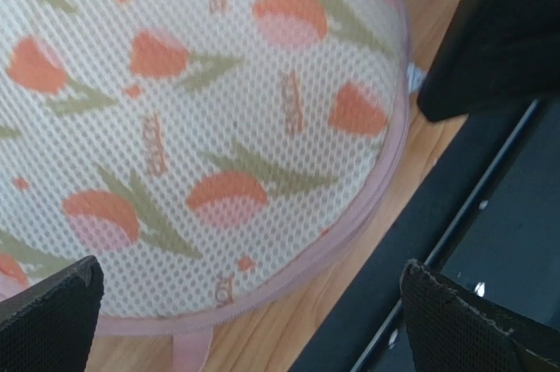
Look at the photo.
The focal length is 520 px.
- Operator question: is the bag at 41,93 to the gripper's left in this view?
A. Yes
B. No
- A
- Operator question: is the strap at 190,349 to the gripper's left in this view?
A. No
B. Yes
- B
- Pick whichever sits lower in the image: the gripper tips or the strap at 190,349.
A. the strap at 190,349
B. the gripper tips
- A
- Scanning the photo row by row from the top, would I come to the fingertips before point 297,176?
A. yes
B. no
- B
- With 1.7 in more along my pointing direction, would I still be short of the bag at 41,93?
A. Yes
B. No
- A
